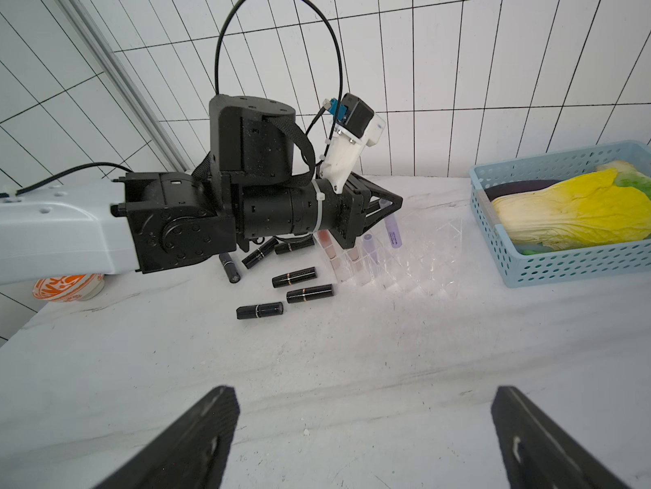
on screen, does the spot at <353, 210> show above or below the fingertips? above
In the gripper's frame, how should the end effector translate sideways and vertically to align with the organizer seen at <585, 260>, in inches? right 12.1 inches, down 4.0 inches
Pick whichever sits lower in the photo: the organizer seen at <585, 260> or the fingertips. the fingertips
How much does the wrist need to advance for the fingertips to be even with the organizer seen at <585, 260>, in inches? 10.7 inches
